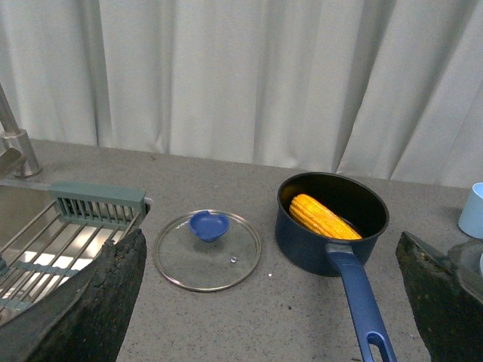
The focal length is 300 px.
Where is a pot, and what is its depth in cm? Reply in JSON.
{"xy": [324, 256], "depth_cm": 41.5}
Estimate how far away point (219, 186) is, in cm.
63.1
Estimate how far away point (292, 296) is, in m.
0.417
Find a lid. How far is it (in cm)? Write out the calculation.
Position in the image: (198, 264)
Opposite edges: (154, 250), (260, 250)
Span in pixels = 260 − 154 = 106 px
Actual span ≈ 16.6 cm
Depth = focal length × actual span / span in pixels = 300 × 16.6 / 106 = 47.0 cm
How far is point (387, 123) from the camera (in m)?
0.618
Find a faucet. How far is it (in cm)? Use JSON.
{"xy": [19, 158], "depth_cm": 57.9}
